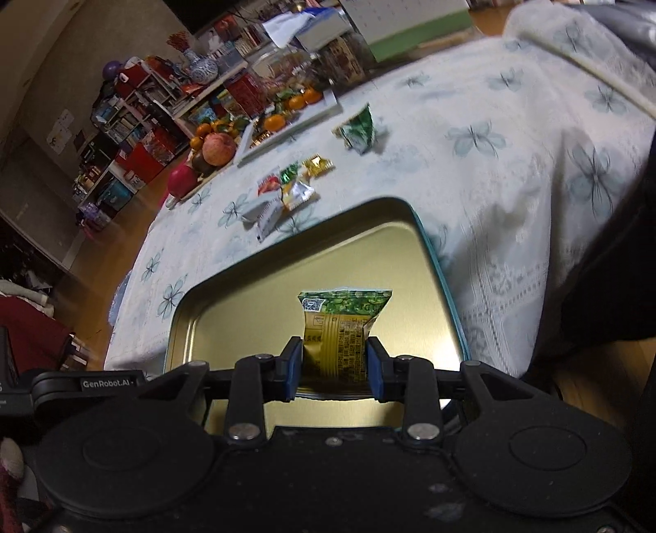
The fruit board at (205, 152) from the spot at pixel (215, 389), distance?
~66.7 cm

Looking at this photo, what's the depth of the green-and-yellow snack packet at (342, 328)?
~12.9 cm

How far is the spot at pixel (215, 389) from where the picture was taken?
~8.4 cm

